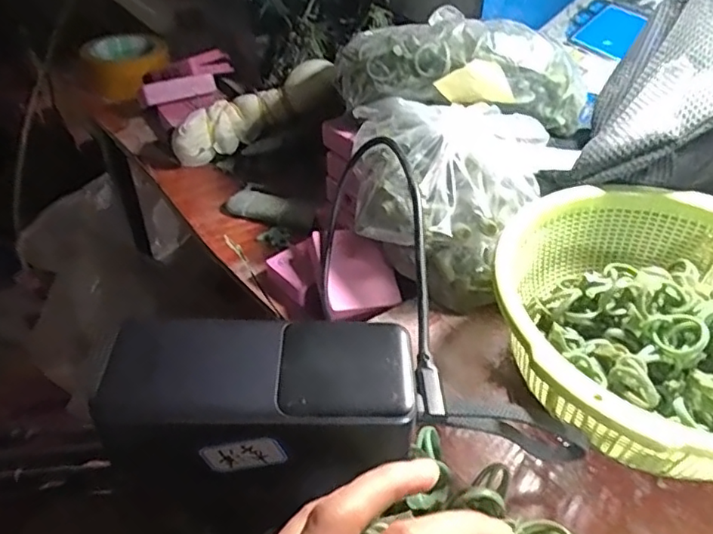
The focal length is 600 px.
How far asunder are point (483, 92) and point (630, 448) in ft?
0.876

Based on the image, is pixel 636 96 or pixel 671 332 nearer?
pixel 671 332

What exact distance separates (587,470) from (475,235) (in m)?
0.158

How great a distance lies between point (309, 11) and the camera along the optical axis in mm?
627

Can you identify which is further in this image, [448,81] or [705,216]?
[448,81]

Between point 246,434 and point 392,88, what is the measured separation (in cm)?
29.8

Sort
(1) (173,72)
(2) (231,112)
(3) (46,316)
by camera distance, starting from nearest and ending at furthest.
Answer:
(2) (231,112)
(1) (173,72)
(3) (46,316)

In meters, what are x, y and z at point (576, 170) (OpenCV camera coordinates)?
(0.147, -0.065, 0.399)

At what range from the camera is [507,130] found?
428mm

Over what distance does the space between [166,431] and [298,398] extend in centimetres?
5.5

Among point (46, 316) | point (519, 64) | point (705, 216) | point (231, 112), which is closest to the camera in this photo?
point (705, 216)

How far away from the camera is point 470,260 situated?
0.402 meters

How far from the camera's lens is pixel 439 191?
382 mm

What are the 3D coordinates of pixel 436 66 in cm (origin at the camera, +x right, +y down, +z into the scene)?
(5.7, -14.5, 43.1)

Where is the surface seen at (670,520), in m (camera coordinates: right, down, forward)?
(0.163, 0.132, 0.309)

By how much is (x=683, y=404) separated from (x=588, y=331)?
0.063m

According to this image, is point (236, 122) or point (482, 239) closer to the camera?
point (482, 239)

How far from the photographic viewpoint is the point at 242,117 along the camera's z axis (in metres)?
0.578

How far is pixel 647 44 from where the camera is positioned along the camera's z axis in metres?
0.435

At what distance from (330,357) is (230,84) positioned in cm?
53.6

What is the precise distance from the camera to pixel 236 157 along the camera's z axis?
586 mm

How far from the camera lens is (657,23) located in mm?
437

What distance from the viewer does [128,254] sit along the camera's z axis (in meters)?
0.844
